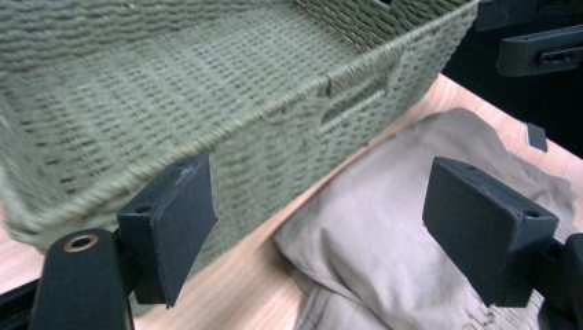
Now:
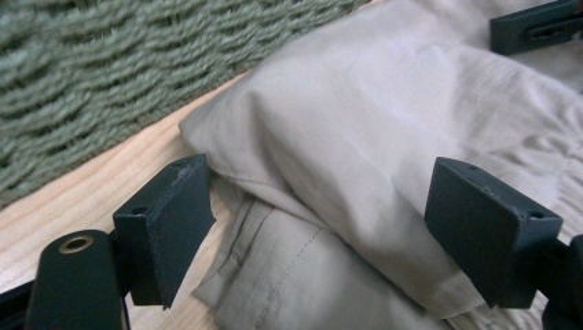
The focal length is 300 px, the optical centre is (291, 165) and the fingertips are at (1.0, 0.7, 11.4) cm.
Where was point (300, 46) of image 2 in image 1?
[340, 186]
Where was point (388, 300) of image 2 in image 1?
out of view
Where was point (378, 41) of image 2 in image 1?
[386, 175]
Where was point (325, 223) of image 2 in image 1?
[363, 302]
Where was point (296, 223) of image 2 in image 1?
[347, 301]
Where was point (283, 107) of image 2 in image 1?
[339, 236]
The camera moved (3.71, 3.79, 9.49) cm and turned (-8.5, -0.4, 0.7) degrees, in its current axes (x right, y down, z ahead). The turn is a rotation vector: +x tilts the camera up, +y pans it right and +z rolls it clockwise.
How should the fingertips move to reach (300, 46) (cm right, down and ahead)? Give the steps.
In image 1: (340, 186)
Lens distortion: small
Corrected for the turn = (340, 186) rotated by (8.5, 0.4, -0.7) degrees = (342, 141)
Disparity in y = 141 − 46 = 95 px
Pixels from centre = 141 − 165 = -24 px
Depth = (focal length × move down − pixels from centre × move ahead) / disparity = (300 × 3.79 − (-24) × 9.49) / 95 = (1137 − (-227.76)) / 95 = 1364.76 / 95 = 14.4 cm
Right of the camera = (x − centre x) × depth / focal length = (300 − 291) × 14.4 / 300 = 0.4 cm
Down from the camera = (y − centre y) × depth / focal length = (46 − 165) × 14.4 / 300 = -5.7 cm
Offset = (right, down, depth) − fingertips = (0.4, -5.7, 14.4) − (1.0, 0.7, 11.4) = (-0.6, -6.4, 3.0) cm
Between the fingers? no
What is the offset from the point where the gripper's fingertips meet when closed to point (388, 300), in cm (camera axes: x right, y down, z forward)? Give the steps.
In image 1: out of view, so can't triangulate
Depth ≈ 10.5 cm
Right of the camera = (x − centre x) × depth / focal length = (388 − 291) × 10.5 / 300 = 3.4 cm
Down from the camera = (y − centre y) × depth / focal length = (300 − 165) × 10.5 / 300 = 4.7 cm
Offset = (right, down, depth) − fingertips = (3.4, 4.7, 10.5) − (1.0, 0.7, 11.4) = (2.4, 4.0, -0.9) cm
Between the fingers? no
